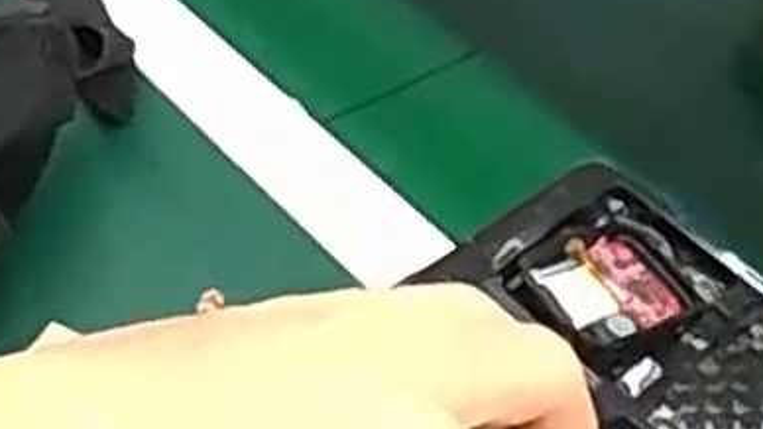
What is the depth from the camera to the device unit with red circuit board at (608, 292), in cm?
37.7
